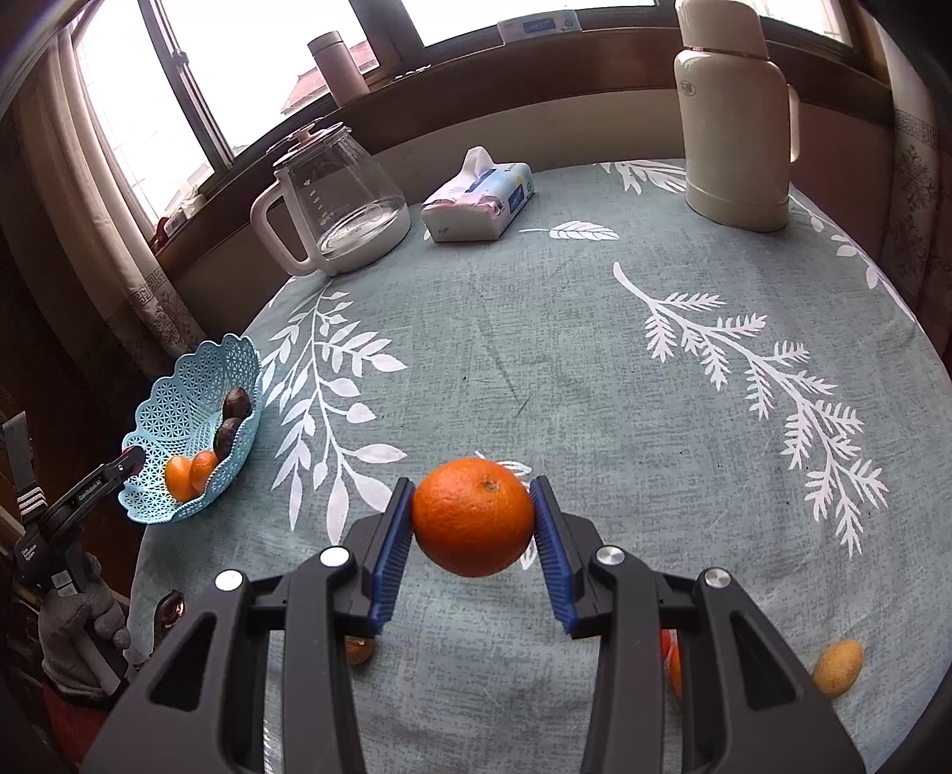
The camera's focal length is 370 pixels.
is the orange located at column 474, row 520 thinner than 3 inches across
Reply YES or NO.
YES
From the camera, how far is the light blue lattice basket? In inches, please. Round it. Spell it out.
Thirteen inches
